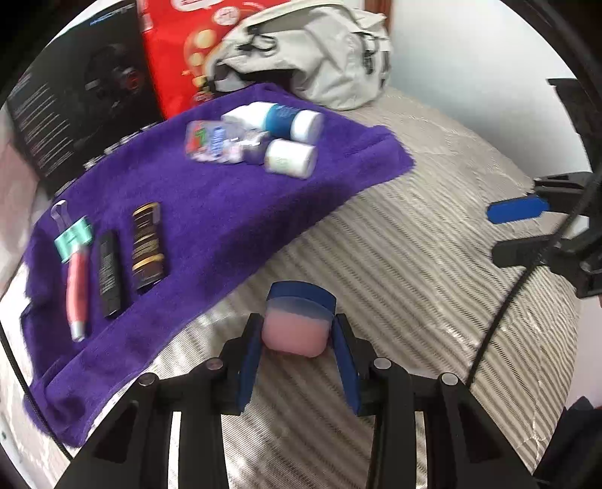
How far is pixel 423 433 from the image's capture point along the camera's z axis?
3.50 inches

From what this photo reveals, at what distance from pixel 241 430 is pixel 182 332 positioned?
6.7 centimetres

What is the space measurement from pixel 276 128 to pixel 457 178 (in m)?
0.206

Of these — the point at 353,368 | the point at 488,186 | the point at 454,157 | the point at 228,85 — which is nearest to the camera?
the point at 353,368

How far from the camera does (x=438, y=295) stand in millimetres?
136

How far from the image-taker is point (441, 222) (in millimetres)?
170

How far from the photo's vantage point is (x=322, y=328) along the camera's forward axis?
4.37 inches

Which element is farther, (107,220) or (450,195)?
(450,195)

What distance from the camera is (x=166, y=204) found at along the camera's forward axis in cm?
17.1

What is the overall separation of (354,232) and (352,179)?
0.038 meters

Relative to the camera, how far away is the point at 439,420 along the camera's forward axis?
5.0cm

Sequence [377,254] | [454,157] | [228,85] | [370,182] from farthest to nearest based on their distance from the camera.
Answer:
[228,85] > [454,157] > [370,182] > [377,254]

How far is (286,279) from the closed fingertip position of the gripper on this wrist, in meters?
0.027

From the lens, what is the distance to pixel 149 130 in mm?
190

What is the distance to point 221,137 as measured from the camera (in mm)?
172

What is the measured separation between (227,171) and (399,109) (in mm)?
315

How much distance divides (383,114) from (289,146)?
0.225 metres

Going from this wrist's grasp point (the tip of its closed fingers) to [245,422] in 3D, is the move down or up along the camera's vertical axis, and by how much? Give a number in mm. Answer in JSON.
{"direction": "down", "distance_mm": 51}

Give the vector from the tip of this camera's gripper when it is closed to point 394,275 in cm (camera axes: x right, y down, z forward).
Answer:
(6.4, -2.5, 1.3)

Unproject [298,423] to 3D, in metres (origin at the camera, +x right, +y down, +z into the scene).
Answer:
(0.001, 0.085, 0.099)

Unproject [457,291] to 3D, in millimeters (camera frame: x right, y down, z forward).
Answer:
(115, 22, 136)

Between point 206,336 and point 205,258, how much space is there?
0.161 feet

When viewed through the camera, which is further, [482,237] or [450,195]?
[450,195]

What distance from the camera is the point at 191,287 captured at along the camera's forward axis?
10.6 cm

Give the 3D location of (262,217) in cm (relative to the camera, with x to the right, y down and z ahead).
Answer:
(-1.8, -2.2, 11.8)

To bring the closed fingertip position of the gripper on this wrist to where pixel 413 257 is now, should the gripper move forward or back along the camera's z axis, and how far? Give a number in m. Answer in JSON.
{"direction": "forward", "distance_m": 0.021}

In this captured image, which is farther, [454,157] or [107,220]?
[454,157]
